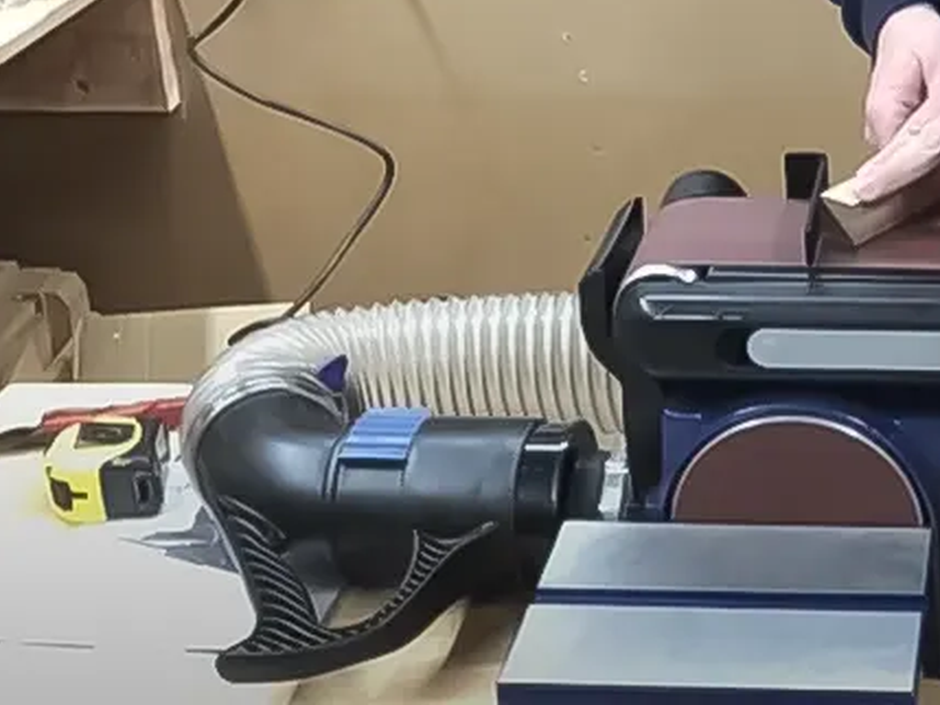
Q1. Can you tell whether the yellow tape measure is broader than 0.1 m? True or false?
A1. False.

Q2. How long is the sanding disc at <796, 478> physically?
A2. 0.14 m.

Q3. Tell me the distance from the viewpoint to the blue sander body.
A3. 1.81 m.

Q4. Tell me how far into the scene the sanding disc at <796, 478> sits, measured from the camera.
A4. 1.84 m.

